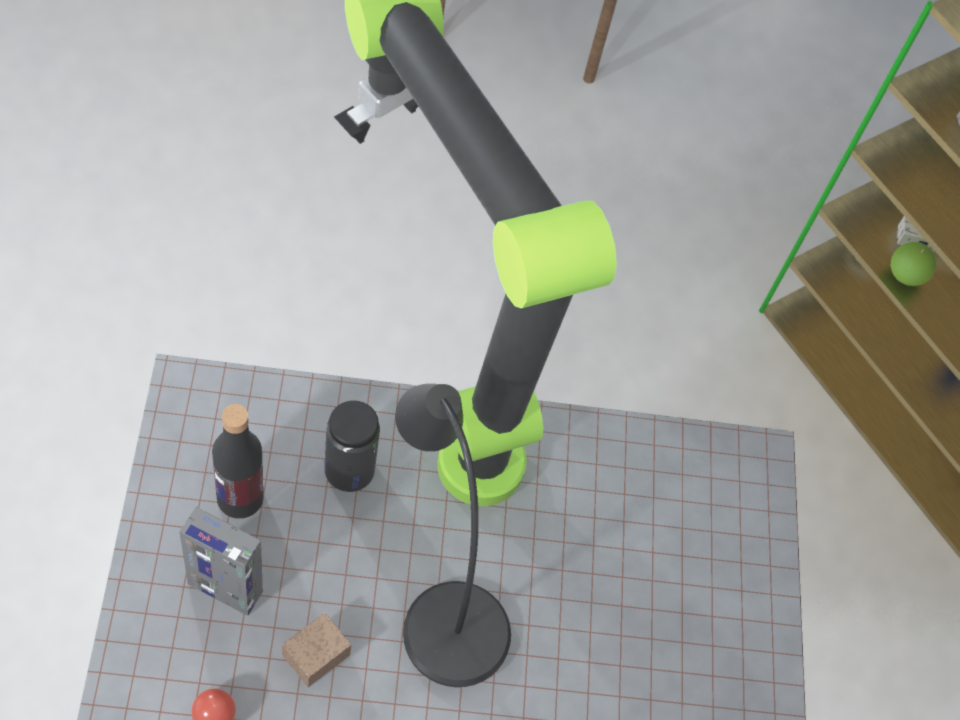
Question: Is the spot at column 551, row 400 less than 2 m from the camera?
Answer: No.

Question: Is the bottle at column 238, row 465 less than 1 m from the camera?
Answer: No.

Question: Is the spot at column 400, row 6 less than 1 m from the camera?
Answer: No.

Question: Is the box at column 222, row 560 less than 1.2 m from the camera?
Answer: No.

